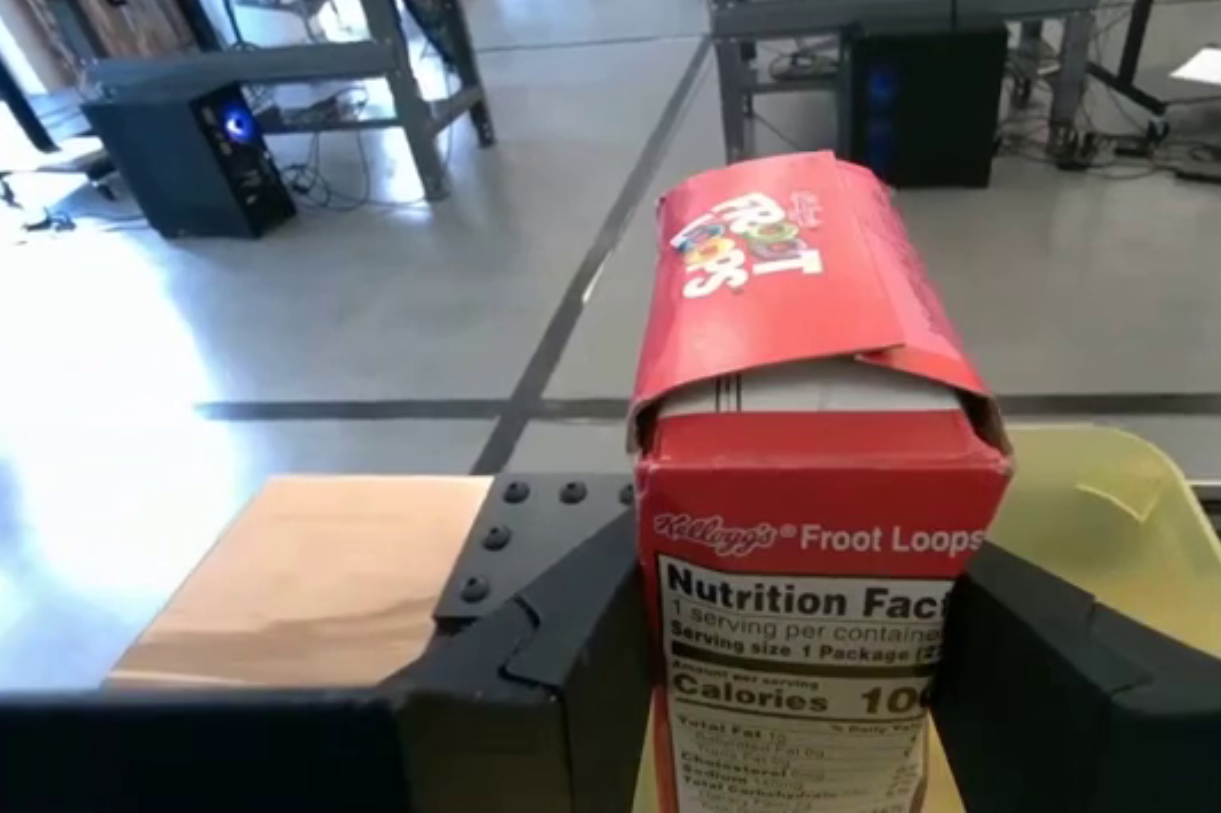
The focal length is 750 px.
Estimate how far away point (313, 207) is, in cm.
285.1
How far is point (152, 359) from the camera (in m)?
2.089
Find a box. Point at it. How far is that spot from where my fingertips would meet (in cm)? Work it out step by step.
Where the fingertips would meet: at (782, 537), depth ≈ 11.0 cm
Box: at (822, 444), depth ≈ 7.1 cm
Ahead = object depth - fingertip depth = 7.1 - 11.0 = -3.9 cm
Right of the fingertips ≈ 0.0 cm
Down from the fingertips ≈ -1.6 cm
Total distance = sqrt(ahead^2 + right^2 + down^2) = sqrt((-3.9)^2 + 0.0^2 + (-1.6)^2) = 4.2 cm
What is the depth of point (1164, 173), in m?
2.356
